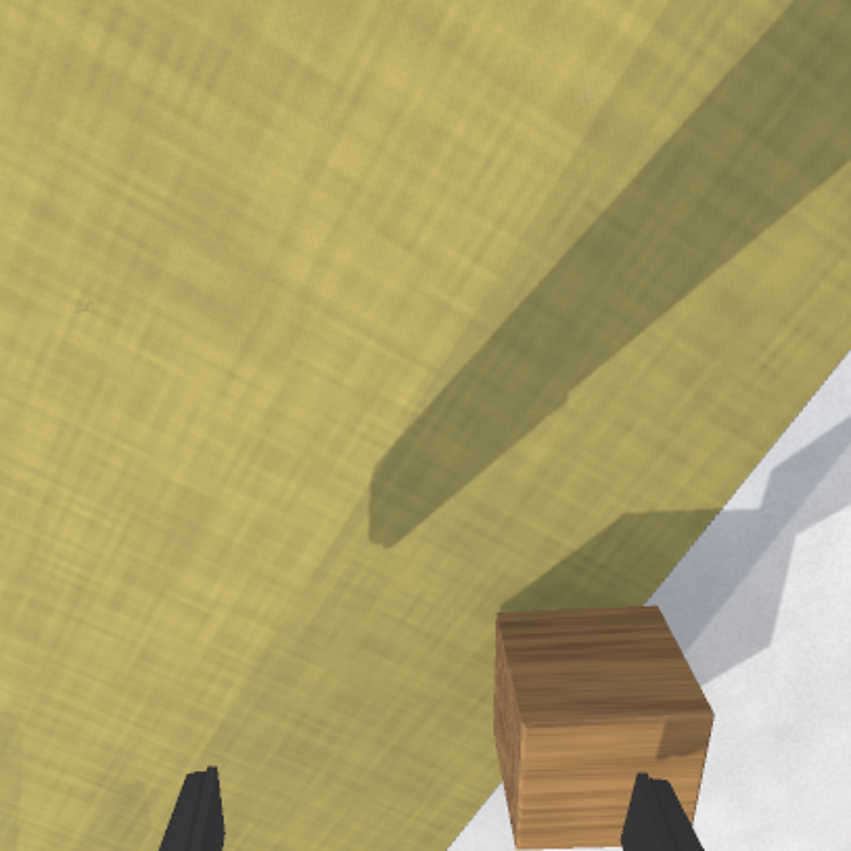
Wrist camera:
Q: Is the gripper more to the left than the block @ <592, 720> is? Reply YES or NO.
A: YES.
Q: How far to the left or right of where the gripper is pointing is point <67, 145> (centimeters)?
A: Left 5.6 cm.
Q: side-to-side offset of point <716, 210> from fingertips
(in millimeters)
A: Right 45 mm.
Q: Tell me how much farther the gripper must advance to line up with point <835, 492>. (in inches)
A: 1.8 in.
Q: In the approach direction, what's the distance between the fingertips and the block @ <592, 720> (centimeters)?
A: 1.1 cm.
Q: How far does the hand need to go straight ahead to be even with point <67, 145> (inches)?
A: 1.8 in.
